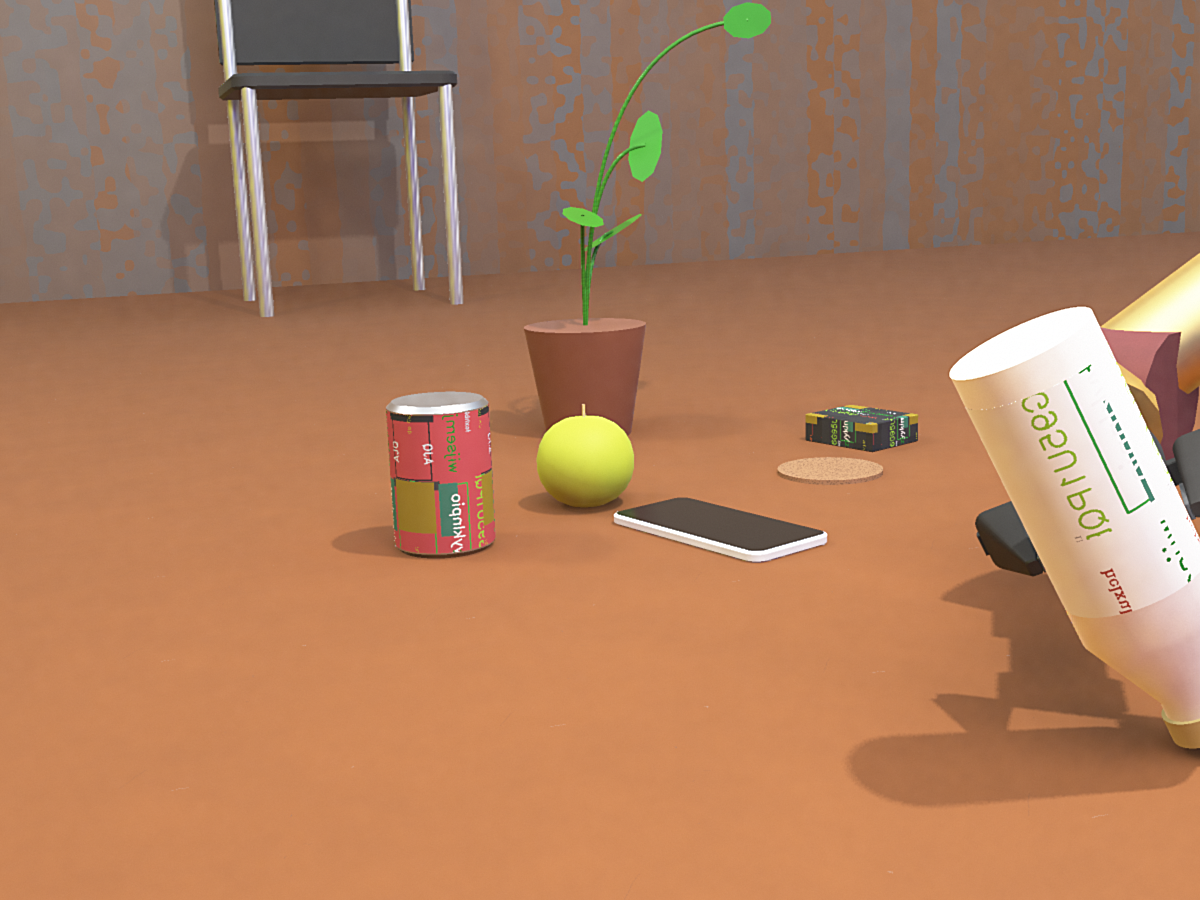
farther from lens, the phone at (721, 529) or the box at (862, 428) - The box.
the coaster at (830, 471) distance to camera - 119.7 centimetres.
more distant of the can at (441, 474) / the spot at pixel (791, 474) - The spot at pixel (791, 474).
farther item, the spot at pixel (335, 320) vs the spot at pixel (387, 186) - The spot at pixel (387, 186).
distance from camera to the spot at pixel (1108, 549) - 58.4 centimetres.
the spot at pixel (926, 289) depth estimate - 277.5 centimetres.
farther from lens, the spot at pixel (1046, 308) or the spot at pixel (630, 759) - The spot at pixel (1046, 308).
